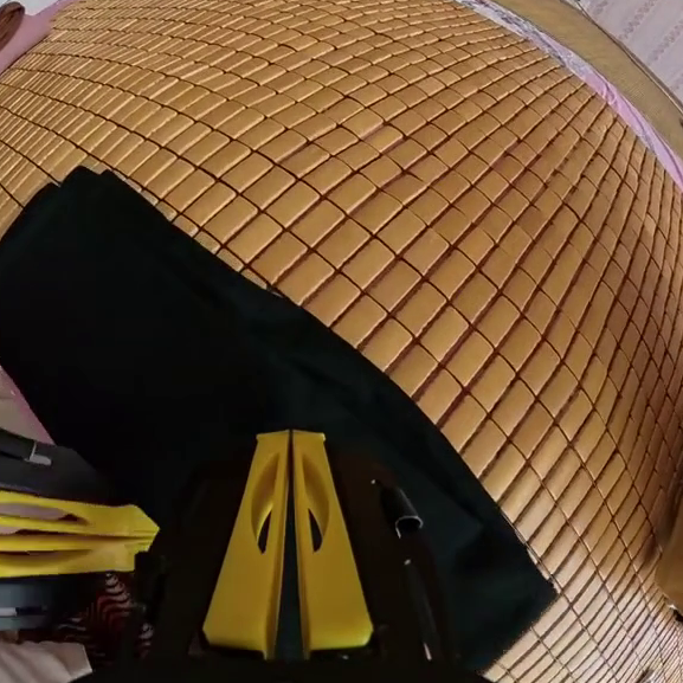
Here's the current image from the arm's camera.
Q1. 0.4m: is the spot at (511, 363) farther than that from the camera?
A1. No

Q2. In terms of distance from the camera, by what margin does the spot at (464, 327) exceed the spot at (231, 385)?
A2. Relative to the camera, the spot at (464, 327) is deeper than the spot at (231, 385) by 0.041m.

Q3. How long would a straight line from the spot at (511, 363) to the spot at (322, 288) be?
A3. Straight-line distance, the spot at (511, 363) to the spot at (322, 288): 0.152m.

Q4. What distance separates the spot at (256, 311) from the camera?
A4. The distance between the lens and the spot at (256, 311) is 0.221m.

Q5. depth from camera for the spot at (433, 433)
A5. Looking through the camera, the spot at (433, 433) is about 0.213m away.

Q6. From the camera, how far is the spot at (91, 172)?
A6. The distance from the camera to the spot at (91, 172) is 0.240m.

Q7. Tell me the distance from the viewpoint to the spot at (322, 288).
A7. The distance from the camera to the spot at (322, 288) is 0.239m.

